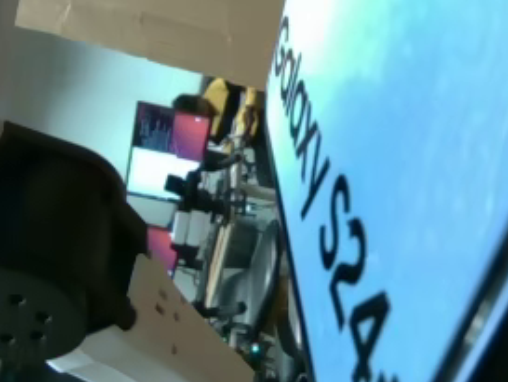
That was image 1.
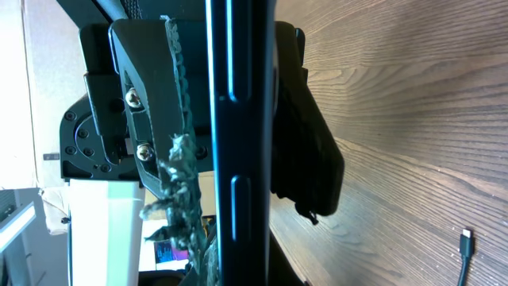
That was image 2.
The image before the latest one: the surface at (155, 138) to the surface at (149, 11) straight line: 96.8 inches
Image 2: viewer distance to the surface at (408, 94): 12.9 inches
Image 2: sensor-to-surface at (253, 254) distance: 2.5 inches
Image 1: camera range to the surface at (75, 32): 32.9 inches
